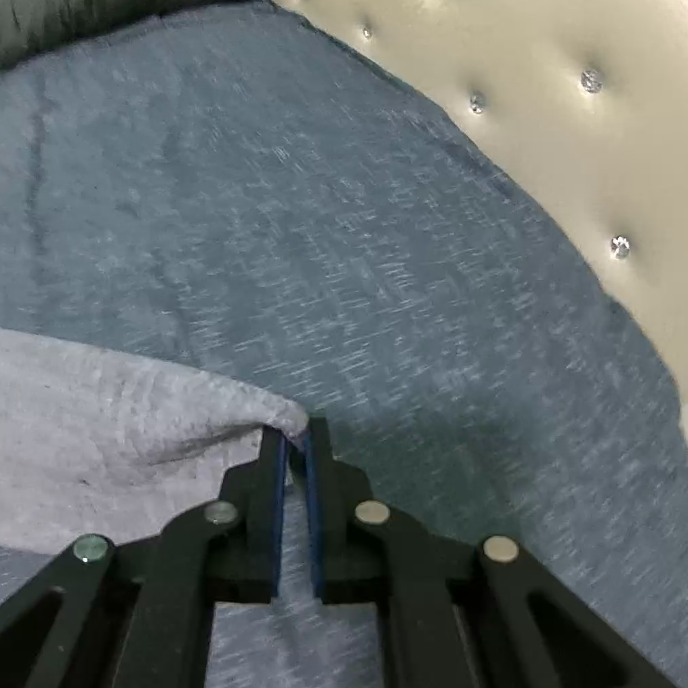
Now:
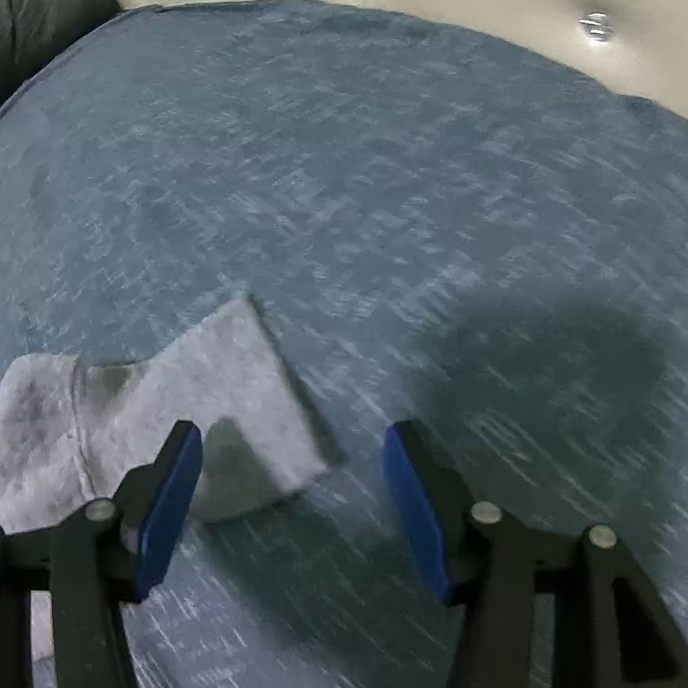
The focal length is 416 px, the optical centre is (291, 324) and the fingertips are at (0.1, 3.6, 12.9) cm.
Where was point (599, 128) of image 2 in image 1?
[581, 317]
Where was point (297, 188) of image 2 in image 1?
[397, 276]
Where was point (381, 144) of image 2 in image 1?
[453, 269]
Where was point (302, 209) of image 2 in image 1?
[397, 292]
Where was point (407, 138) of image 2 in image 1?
[470, 274]
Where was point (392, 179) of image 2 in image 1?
[453, 298]
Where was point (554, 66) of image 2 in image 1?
[579, 259]
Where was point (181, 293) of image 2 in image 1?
[309, 311]
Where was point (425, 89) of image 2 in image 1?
[493, 243]
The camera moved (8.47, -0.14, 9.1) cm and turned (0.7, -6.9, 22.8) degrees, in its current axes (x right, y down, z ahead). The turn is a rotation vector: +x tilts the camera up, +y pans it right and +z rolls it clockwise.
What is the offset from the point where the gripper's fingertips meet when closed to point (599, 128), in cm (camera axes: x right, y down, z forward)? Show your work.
Same point in image 1: (581, 317)
Lens distortion: too large to triangulate
Depth by eye: about 13.8 cm
Right of the camera: about 14.4 cm
Down from the camera: about -9.2 cm
Offset = (right, down, depth) - fingertips = (14.4, -9.2, 13.8) - (0.1, 3.6, 12.9) = (14.3, -12.8, 0.9) cm
Between the fingers? no
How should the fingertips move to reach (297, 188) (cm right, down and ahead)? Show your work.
Same point in image 1: (397, 276)
Lens distortion: small
Without the rotation = (397, 276) rotated by (-0.7, 6.9, -22.8) degrees = (423, 231)
Disparity in x = 423 - 297 = 126 px
Pixels from centre = 423 - 291 = 132 px
Depth = (focal length * move right - pixels from centre * move ahead) / disparity = (416 * 8.47 - 132 * 9.1) / 126 = (3523.52 - 1201.2) / 126 = 2322.32 / 126 = 18.4 cm
Right of the camera: about 0.3 cm
Down from the camera: about -6.2 cm
Offset = (right, down, depth) - fingertips = (0.3, -6.2, 18.4) - (0.1, 3.6, 12.9) = (0.2, -9.8, 5.5) cm
Between the fingers? no
